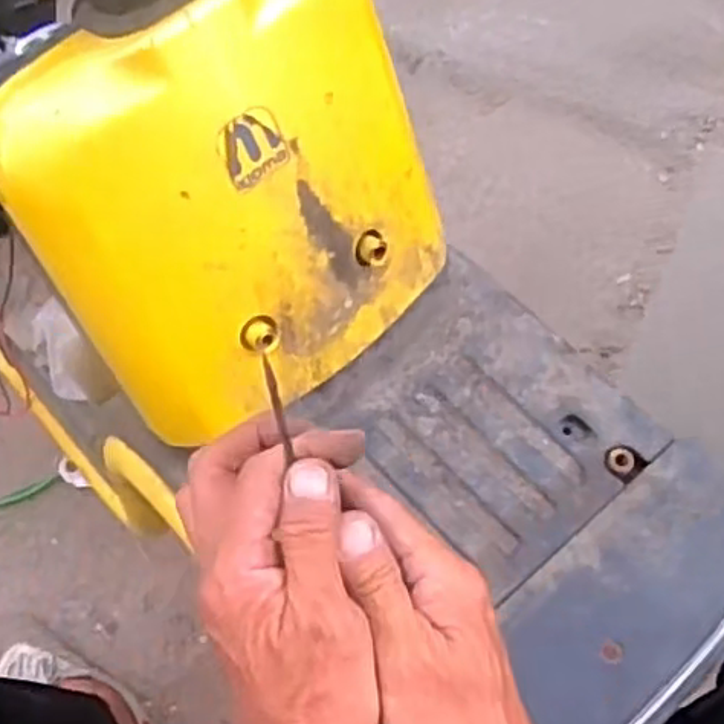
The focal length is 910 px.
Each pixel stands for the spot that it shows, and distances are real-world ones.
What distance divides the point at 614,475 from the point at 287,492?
0.784 ft

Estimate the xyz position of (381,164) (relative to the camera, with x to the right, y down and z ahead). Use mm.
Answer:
(10, -105, 497)

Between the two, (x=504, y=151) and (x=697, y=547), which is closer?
(x=697, y=547)

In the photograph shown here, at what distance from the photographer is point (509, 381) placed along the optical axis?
1.821ft

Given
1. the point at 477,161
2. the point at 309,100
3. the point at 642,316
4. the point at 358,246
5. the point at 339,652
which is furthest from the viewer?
the point at 477,161

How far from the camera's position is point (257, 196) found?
44.9cm

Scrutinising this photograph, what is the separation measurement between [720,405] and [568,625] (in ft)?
2.680

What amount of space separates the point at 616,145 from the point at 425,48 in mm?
338

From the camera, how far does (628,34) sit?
4.724ft

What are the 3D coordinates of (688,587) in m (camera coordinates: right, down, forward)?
(0.179, 0.124, 0.500)

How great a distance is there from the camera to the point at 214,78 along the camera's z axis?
16.25 inches

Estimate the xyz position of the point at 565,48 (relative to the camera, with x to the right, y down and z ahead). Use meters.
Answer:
(0.313, -0.481, 1.443)

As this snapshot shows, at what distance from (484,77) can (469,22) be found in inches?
4.19

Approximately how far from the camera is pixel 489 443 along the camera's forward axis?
53.8cm

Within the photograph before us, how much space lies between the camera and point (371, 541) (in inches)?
14.60

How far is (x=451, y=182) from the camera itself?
1.350 metres

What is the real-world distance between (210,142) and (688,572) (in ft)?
1.116

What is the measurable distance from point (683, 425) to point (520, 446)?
0.747 m

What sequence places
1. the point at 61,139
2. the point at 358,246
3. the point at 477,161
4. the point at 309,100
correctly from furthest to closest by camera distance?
the point at 477,161, the point at 358,246, the point at 309,100, the point at 61,139

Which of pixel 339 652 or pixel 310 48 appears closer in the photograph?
pixel 339 652

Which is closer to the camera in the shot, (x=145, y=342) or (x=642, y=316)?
(x=145, y=342)

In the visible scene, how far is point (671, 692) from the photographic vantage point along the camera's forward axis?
0.482 meters

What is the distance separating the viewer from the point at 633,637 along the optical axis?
1.593 ft
